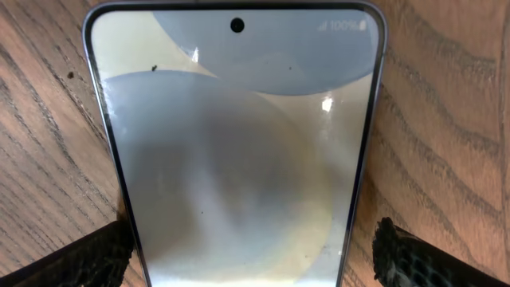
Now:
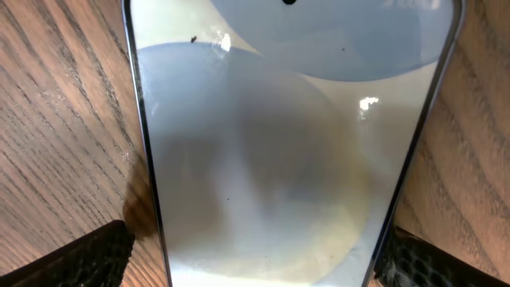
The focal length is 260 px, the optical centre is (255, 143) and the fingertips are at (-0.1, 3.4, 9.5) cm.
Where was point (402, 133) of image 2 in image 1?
[353, 134]
